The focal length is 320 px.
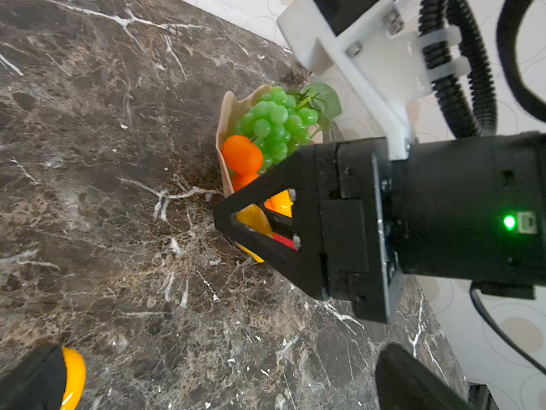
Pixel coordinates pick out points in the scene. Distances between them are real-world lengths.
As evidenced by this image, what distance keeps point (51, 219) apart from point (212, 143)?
0.694 ft

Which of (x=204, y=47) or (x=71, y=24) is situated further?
(x=204, y=47)

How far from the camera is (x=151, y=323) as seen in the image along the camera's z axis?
0.798ft

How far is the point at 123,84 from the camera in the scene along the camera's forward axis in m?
0.32

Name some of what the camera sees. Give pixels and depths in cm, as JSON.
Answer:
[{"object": "lit green indicator light", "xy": [509, 221], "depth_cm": 12.8}, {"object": "black actuator housing", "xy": [461, 200], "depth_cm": 13.4}]

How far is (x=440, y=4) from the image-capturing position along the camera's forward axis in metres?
0.14

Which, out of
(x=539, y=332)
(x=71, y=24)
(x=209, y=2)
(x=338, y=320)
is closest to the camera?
(x=71, y=24)

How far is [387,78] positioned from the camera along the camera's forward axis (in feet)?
0.52

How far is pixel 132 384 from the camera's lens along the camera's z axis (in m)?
0.22

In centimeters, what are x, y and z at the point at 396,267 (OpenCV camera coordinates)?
(5.0, 2.4, 14.7)

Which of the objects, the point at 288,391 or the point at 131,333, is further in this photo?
the point at 288,391

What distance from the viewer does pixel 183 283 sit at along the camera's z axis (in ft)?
0.92

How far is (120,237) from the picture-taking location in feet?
0.82

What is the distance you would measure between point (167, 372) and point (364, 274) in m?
0.18

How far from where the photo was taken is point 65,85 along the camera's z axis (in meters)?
0.26

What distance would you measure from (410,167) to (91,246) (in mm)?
217

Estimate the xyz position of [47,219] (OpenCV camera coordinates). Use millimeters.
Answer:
(-164, 10, 211)

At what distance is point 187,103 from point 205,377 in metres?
0.28
